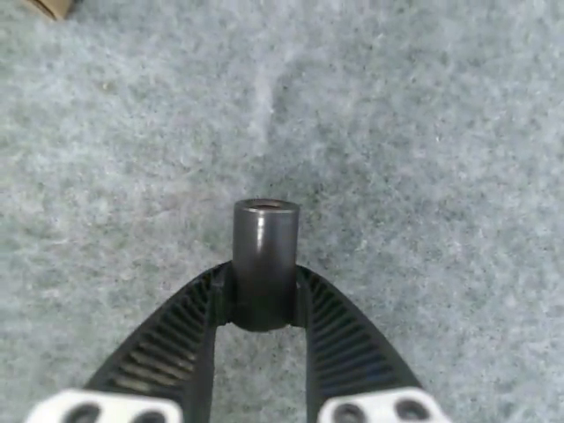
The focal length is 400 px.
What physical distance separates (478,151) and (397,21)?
5.4cm

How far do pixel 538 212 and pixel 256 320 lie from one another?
11.3 cm

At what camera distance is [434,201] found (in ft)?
0.473

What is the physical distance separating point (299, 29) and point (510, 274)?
0.117 metres

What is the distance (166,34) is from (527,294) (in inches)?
6.27

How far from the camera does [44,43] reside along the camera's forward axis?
12.8cm

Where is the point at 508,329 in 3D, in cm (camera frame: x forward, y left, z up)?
(14.9, -8.6, -4.5)

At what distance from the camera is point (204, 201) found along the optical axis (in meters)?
0.135

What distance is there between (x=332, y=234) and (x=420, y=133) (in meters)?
0.048

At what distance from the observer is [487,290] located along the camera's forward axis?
0.485 feet

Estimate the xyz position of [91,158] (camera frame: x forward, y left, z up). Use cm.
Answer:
(13.0, 6.1, 1.6)

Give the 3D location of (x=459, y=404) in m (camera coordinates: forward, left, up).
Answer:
(0.148, -0.067, -0.072)

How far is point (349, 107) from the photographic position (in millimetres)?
139

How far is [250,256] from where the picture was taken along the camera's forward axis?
0.114m

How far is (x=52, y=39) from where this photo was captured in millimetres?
128

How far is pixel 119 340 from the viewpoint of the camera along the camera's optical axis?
13.3cm

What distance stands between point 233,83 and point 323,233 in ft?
0.197

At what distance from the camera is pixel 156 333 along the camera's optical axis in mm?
94
